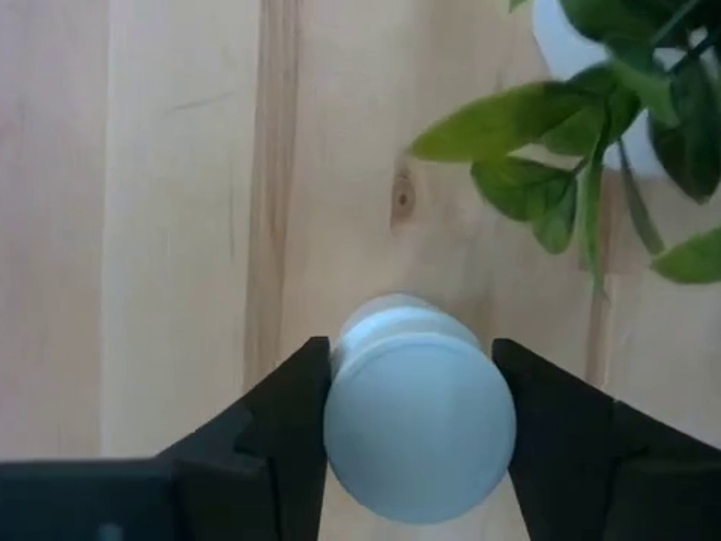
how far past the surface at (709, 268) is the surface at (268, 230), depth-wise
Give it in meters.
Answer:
0.084 m more distance.
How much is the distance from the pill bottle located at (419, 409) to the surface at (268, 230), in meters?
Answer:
Estimated: 0.087 m.
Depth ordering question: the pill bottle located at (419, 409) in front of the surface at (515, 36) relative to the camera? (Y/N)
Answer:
Y
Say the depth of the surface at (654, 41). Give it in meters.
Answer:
The camera is 0.072 m from the surface at (654, 41).
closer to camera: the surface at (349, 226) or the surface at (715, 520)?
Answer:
The surface at (715, 520), it seems.
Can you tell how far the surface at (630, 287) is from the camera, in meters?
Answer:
About 0.162 m from the camera.
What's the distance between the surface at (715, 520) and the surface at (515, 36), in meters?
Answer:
0.146 m or so.
